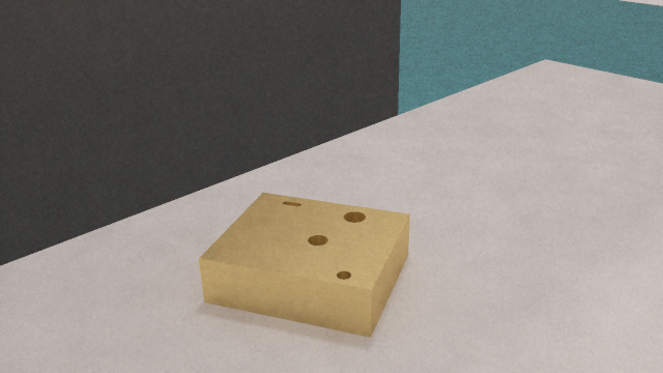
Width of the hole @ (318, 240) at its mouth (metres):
0.015
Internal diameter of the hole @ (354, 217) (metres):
0.018
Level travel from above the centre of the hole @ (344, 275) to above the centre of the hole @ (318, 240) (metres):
0.050
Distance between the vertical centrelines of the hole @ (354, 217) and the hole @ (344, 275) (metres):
0.081
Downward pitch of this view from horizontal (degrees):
26
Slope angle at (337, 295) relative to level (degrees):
90
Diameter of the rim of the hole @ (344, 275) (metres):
0.010
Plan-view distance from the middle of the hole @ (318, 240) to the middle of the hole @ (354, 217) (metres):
0.045
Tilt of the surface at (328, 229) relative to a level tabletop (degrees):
0
